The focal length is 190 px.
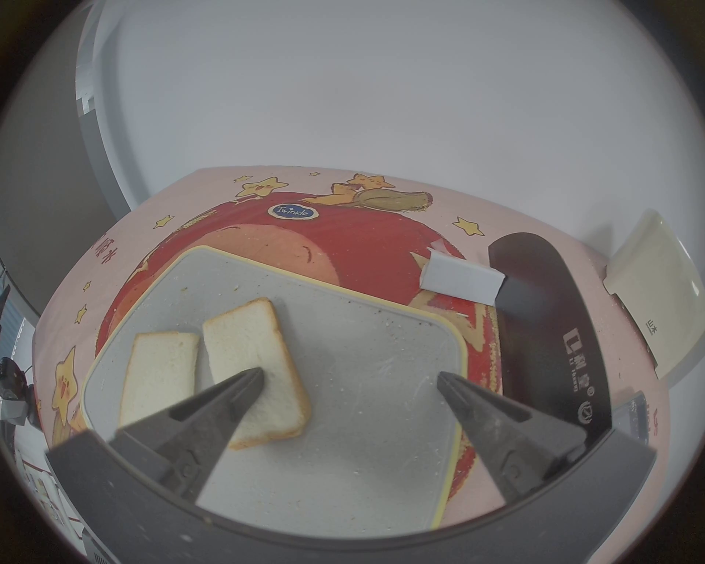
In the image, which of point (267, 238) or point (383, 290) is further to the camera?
point (267, 238)

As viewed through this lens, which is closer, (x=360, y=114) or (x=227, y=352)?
(x=227, y=352)

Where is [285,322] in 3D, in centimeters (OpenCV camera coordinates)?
(-4.2, 2.6, 11.7)

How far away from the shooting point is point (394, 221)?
0.206 meters

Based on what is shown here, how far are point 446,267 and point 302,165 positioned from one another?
0.350 metres

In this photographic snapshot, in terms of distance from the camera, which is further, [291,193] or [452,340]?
[291,193]

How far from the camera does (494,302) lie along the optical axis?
12.4 cm

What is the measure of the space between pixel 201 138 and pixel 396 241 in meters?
0.546

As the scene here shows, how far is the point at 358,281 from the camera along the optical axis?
145 mm

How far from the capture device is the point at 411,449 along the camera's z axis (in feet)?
0.235

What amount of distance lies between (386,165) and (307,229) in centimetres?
21.7

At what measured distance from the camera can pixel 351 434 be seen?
3.02 inches

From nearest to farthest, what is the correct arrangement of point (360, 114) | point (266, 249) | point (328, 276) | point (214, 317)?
point (214, 317)
point (328, 276)
point (266, 249)
point (360, 114)

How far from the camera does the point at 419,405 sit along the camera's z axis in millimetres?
86

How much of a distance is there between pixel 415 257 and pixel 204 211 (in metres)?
0.285

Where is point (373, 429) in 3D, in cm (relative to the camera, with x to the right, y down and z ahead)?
(1.1, 7.2, 7.9)

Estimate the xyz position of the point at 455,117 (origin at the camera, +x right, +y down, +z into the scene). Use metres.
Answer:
(0.158, -0.251, 0.211)

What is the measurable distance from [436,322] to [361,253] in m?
0.085

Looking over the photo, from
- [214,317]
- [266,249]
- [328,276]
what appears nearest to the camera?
[214,317]

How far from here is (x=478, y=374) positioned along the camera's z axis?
0.096 meters

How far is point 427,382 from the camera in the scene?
0.309 ft

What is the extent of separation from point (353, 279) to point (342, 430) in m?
0.100

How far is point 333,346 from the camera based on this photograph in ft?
0.354
